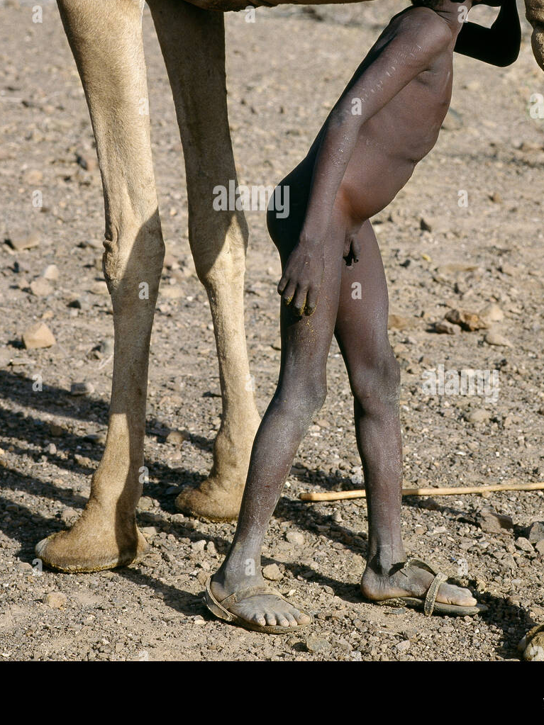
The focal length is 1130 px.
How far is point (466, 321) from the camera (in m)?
6.004
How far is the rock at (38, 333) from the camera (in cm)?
591.4
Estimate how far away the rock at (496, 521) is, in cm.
417.6
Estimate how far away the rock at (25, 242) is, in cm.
718.4
